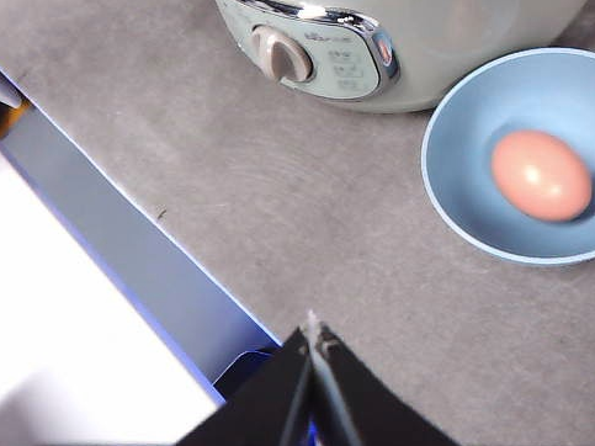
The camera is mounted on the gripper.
How much is the width of the egg at pixel x=541, y=176?
Approximately 56 millimeters.
